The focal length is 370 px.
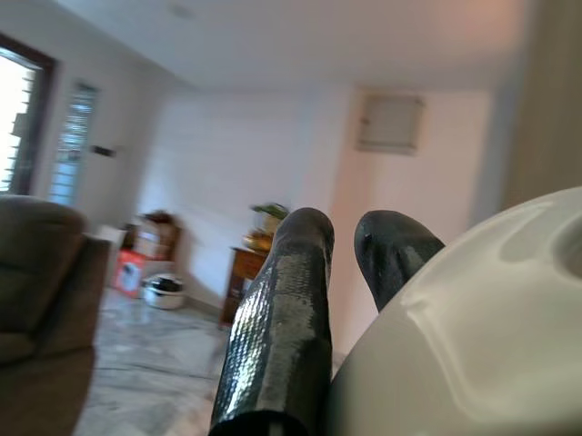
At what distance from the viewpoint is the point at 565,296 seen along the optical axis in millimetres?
60

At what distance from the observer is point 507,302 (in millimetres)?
65

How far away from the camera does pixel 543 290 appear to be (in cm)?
6.2

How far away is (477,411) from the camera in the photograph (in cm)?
6.2

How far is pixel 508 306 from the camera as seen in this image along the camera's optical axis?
0.064 metres

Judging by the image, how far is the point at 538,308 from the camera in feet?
0.201

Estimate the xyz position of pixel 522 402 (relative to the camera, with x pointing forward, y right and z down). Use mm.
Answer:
(59, 37, 31)

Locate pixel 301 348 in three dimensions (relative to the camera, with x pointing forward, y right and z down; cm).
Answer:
(9.4, 0.3, 3.4)

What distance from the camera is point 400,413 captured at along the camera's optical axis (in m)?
0.069

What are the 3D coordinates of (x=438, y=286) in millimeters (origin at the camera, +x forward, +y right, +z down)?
(75, 30, 15)

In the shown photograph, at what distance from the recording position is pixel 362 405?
2.96 inches

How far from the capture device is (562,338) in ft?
0.189
